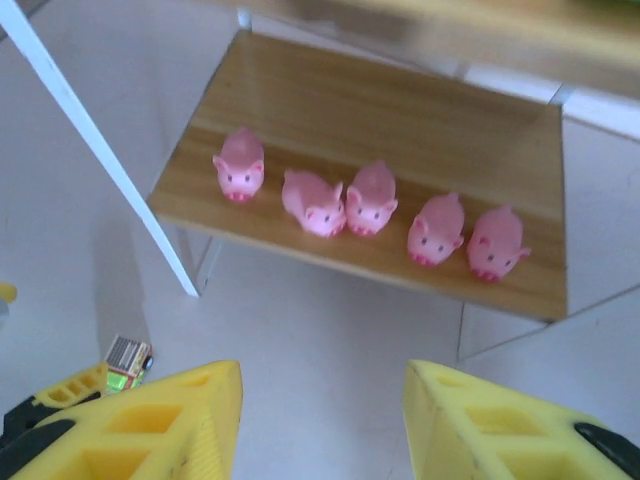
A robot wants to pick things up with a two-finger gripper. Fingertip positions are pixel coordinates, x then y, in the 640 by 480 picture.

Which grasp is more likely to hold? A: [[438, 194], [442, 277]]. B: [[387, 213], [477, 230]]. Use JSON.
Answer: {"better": "A", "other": "blocked"}

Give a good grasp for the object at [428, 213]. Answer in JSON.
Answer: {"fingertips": [[411, 288], [445, 181]]}

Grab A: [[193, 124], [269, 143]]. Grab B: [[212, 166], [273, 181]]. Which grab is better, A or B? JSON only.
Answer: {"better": "B", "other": "slips"}

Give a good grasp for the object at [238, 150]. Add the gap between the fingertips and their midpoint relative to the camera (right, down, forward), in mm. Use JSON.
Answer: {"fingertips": [[210, 161], [277, 178]], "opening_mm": 49, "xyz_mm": [-52, -49, 275]}

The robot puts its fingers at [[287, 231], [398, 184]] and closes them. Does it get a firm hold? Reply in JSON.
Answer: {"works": true}

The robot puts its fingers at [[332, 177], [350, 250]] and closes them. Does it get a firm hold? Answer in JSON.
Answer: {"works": true}

